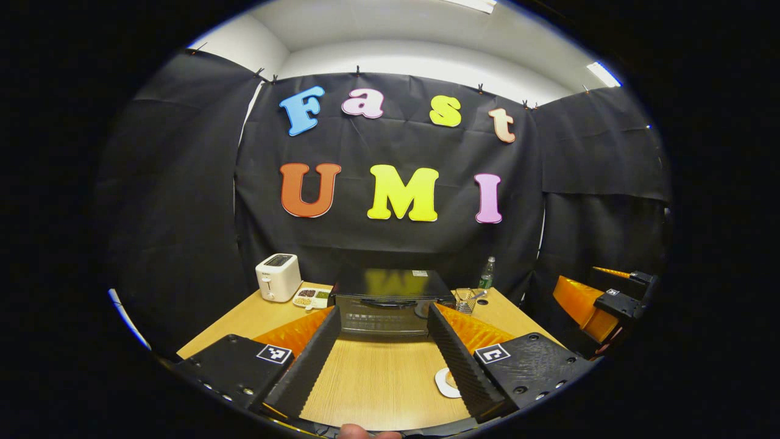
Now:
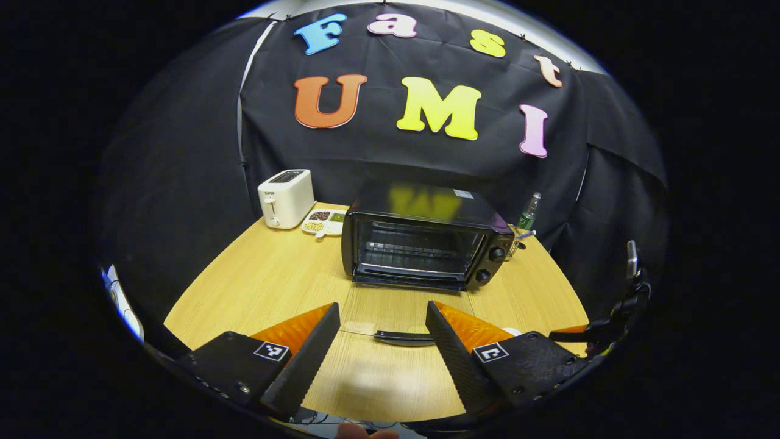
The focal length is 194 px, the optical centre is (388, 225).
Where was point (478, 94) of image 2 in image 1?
[435, 174]
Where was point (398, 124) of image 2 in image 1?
[369, 214]
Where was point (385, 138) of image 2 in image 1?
[358, 227]
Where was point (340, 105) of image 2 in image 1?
[319, 196]
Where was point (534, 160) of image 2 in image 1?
[490, 226]
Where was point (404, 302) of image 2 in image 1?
[378, 355]
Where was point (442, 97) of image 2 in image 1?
[405, 183]
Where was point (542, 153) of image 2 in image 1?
[497, 219]
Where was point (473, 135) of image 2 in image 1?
[433, 216]
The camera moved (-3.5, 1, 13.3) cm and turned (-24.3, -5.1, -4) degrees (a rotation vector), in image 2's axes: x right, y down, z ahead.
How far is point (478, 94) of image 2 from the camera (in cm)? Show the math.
In image 1: (435, 174)
Lens distortion: too large to triangulate
Depth ≈ 55.8 cm
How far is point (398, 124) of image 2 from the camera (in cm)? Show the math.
In image 1: (369, 214)
Lens distortion: too large to triangulate
Depth ≈ 65.8 cm
